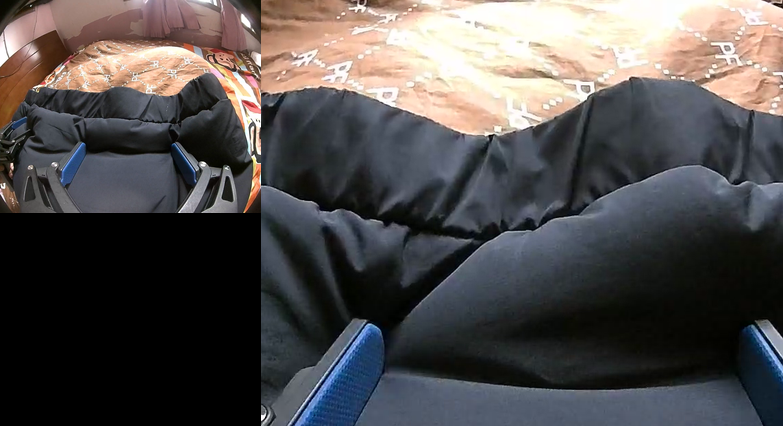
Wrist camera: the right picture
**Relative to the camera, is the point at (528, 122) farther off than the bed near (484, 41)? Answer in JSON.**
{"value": false}

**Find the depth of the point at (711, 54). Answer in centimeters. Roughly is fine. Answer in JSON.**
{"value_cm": 36}

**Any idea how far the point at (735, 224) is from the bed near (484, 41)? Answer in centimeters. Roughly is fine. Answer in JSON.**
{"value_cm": 31}

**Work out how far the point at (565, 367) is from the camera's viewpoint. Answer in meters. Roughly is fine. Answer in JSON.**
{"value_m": 0.11}

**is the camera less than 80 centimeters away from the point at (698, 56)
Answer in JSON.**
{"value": true}

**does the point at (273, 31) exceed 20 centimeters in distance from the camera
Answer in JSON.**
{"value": true}

